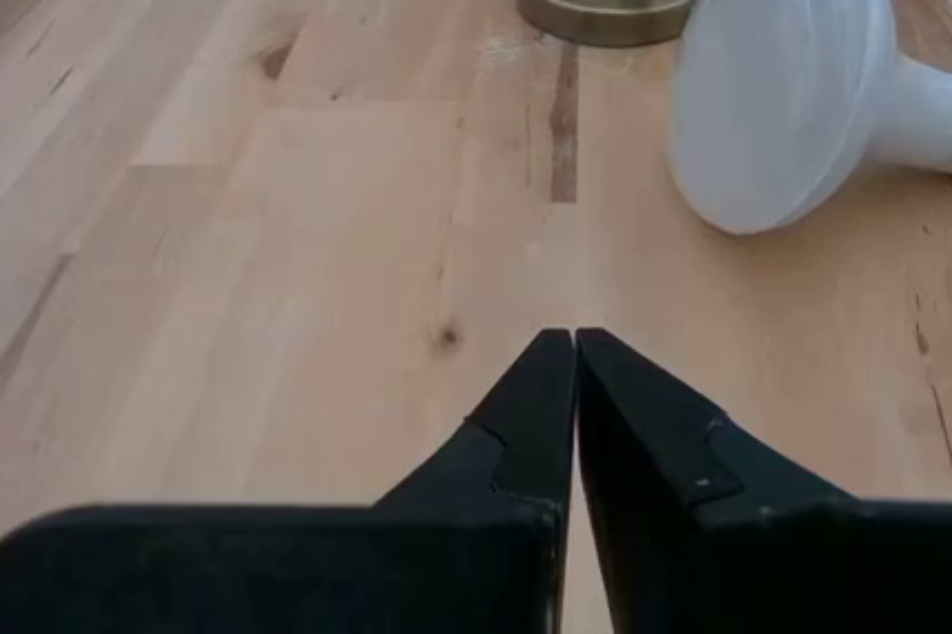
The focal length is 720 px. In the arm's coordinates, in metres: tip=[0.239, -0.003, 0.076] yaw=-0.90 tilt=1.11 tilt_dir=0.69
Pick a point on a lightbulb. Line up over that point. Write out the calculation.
Lightbulb: at (806, 101)
Going straight down, the gripper lands at: (569, 578)
Error right in the picture ≈ 0.071 m
Error up in the picture ≈ 0.106 m
Picture right, in the arm's axes = (cos(yaw), sin(yaw)) = (cos(-0.90), sin(-0.90)) = (0.622, -0.783)
Picture up, in the arm's axes = (-sin(yaw), cos(yaw)) = (0.783, 0.622)
Move = error right × picture right + error up × picture up = 0.071 × (0.622, -0.783) + 0.106 × (0.783, 0.622) = (0.127, 0.010) m
New position = tip + move = (0.239, -0.003) + (0.127, 0.010) = (0.366, 0.007) m
Length of the move = √(0.127² + 0.010²) = 0.127 m
Lined up before moving (within 0.02 m)? 0.127 ≥ 0.02, so no
